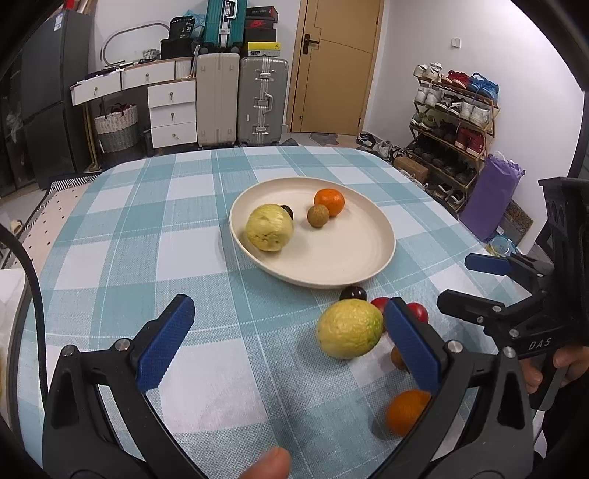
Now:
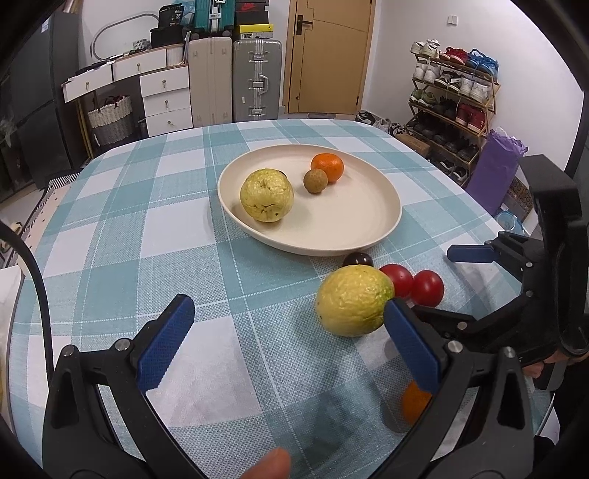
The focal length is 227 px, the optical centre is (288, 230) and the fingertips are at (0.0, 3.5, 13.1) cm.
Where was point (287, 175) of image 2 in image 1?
[292, 208]
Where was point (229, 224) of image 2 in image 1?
[239, 254]
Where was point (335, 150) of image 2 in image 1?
[337, 185]
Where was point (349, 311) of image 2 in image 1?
[344, 338]
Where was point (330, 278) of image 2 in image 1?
[329, 311]
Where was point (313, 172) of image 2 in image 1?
[316, 208]
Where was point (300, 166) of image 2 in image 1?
[304, 199]
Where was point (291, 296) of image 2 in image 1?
[294, 322]
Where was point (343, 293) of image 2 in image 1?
[340, 324]
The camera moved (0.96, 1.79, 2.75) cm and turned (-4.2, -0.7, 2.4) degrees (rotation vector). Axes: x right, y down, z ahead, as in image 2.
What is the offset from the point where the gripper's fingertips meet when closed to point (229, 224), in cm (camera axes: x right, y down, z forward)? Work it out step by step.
In image 1: (239, 254)
Lens distortion: small
With the camera's turn undone = (239, 254) rotated by (4.2, 0.7, -2.4) degrees = (243, 239)
Shift in y = 239 - 224 = 15 px
Pixels from centre = 239 - 230 = 9 px
Depth = (focal length * move down - pixels from centre * move ahead) / shift = (227 * 1.79 - 9 * 2.75) / 15 = (406.33 - 24.75) / 15 = 381.58 / 15 = 25.4 cm
Right of the camera ~ -6.7 cm
Down from the camera ~ -0.8 cm
Offset = (right, down, depth) - fingertips = (-6.7, -0.8, 25.4) - (0.0, 3.5, 13.1) = (-6.7, -4.3, 12.3) cm
Would the fingertips close on that exact spot? no
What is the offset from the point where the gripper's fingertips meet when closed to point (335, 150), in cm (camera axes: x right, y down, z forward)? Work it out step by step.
In image 1: (337, 185)
Lens distortion: too large to triangulate
Depth by eye ~ 33.2 cm
Right of the camera ~ 7.3 cm
Down from the camera ~ -12.4 cm
Offset = (right, down, depth) - fingertips = (7.3, -12.4, 33.2) - (0.0, 3.5, 13.1) = (7.3, -15.9, 20.1) cm
Would the fingertips close on that exact spot? no
